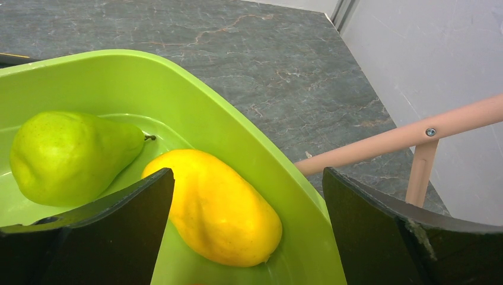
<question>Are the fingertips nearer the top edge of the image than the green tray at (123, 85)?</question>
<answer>no</answer>
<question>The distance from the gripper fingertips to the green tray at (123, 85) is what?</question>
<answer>0.159 m</answer>
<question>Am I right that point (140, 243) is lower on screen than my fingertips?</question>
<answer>yes</answer>
